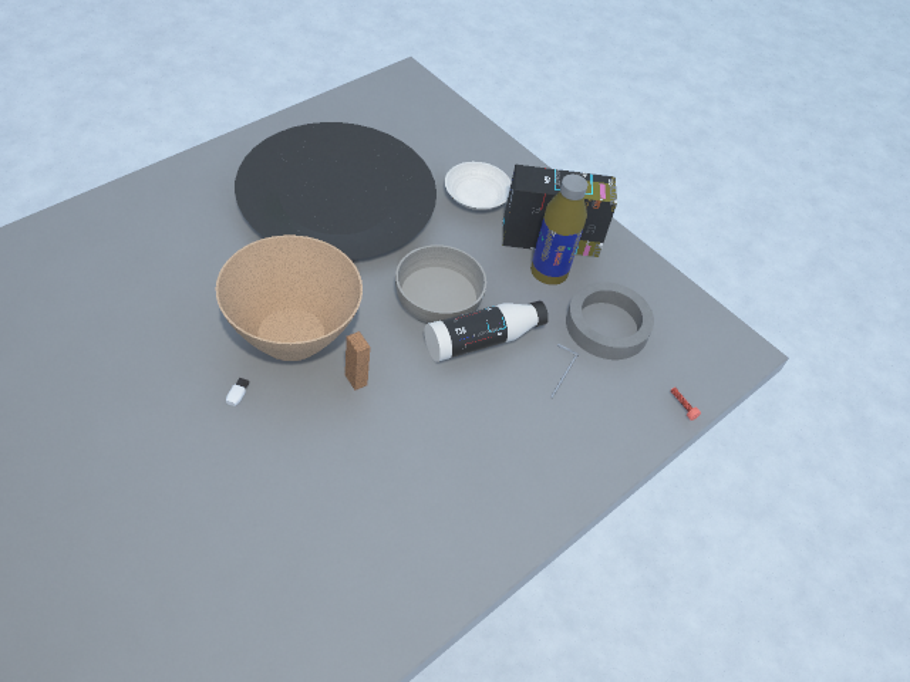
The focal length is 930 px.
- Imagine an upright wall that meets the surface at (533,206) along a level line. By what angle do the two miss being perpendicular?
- ~90 deg.
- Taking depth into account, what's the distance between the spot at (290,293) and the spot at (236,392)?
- ~14.8 centimetres.
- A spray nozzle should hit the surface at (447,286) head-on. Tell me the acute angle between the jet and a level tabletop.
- ~90 deg.
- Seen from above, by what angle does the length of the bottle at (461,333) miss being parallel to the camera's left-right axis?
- ~24 deg.
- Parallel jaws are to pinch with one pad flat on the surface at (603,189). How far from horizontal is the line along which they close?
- ~90 deg.
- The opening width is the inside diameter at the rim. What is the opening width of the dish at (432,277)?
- ~10.5 centimetres.
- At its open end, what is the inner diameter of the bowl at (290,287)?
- ~15.4 centimetres.
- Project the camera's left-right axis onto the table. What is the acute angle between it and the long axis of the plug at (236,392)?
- ~72 deg.
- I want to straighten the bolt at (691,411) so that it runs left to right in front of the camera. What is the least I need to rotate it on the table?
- ~59 deg.
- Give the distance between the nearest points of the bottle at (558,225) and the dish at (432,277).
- ~7.5 centimetres.
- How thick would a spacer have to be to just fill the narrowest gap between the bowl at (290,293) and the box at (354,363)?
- ~0.8 centimetres.
